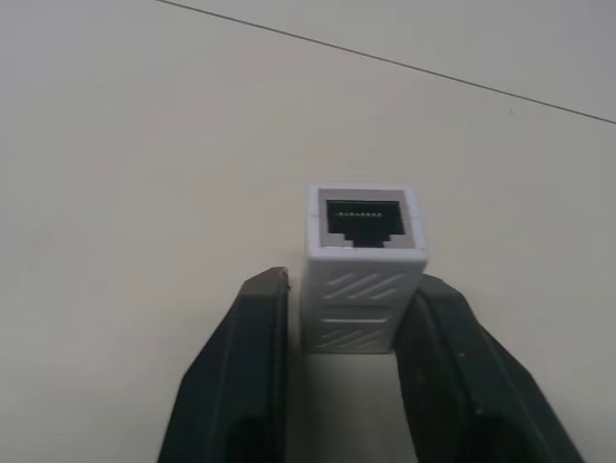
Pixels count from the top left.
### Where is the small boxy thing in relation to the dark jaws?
It is between the two dark jaws.

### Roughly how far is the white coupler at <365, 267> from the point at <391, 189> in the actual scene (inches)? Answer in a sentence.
They're about 0.6 inches apart.

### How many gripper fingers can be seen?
Two gripper fingers can be seen.

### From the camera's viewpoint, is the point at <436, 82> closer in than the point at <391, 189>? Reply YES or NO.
NO

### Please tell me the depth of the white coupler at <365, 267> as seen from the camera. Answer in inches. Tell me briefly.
2.9 inches.

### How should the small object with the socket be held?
Gently by its sides, keeping the socket clear.

